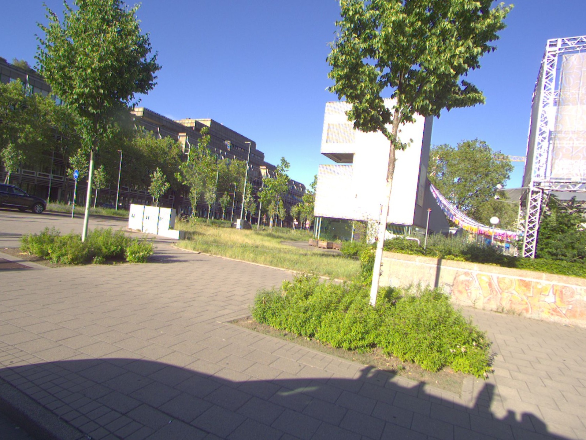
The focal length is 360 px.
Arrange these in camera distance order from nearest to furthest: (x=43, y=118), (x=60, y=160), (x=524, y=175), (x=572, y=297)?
1. (x=572, y=297)
2. (x=524, y=175)
3. (x=43, y=118)
4. (x=60, y=160)

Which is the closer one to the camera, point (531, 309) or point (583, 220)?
point (531, 309)

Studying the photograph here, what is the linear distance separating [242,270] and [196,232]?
13000 mm

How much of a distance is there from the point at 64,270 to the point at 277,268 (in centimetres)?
532

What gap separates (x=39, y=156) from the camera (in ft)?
170

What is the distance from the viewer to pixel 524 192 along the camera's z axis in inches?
623

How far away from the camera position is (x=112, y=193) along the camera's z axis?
75.9 m

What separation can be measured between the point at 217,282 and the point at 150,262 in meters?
2.42

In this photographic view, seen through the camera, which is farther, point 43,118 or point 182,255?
point 43,118

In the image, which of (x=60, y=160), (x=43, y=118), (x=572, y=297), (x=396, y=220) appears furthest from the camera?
(x=60, y=160)

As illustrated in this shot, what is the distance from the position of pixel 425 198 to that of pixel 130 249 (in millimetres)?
32599

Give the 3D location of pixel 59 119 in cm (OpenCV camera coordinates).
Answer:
(-3411, -1405, 5193)

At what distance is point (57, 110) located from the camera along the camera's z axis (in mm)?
53902

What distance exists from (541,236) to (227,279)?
13039 millimetres

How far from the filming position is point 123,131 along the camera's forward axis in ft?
28.9

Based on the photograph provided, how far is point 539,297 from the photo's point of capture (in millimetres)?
7526

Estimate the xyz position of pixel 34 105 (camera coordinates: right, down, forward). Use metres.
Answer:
(-38.15, -16.26, 52.53)

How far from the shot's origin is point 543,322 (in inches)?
292

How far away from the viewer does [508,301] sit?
25.4ft

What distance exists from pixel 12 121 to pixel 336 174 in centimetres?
4593

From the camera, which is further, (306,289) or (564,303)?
(564,303)

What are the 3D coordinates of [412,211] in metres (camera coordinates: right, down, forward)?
(10.33, -0.72, 31.68)

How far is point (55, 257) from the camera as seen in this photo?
7.32 metres
